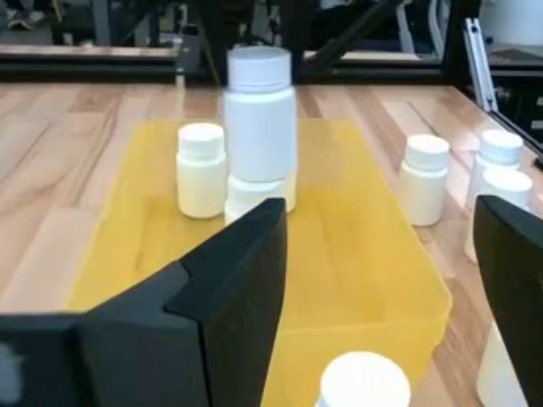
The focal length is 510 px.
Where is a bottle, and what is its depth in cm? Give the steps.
Position in the image: (425, 158)
Opposite edges: (400, 178), (446, 183)
Size in the image = sqrt((446 - 400)^2 + (183 - 178)^2) = 46 px
Actual size: about 3.8 cm
Depth = focal length * actual size / size in the image = 510 * 3.8 / 46 = 42.1 cm
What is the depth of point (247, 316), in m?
0.08
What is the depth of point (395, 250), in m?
0.33
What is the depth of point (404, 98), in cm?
73.8
